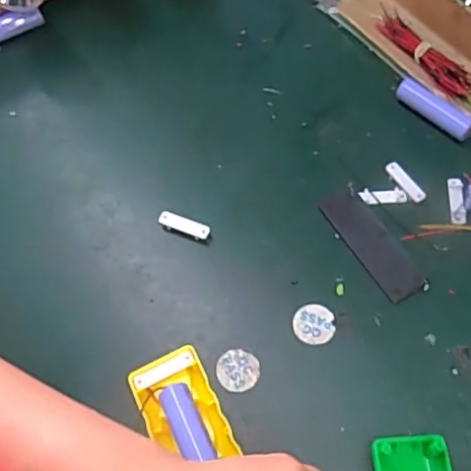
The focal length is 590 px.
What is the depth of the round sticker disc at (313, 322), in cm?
38.4
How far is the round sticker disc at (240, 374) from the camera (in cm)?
36.8
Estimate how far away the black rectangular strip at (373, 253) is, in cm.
41.0
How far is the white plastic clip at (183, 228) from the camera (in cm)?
41.5
